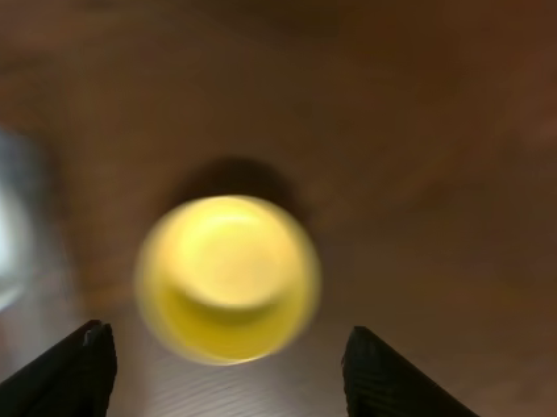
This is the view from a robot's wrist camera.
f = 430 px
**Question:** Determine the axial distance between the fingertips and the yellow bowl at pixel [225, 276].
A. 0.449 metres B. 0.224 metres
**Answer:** B.

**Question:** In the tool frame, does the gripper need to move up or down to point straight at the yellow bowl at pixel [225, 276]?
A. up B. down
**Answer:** B.

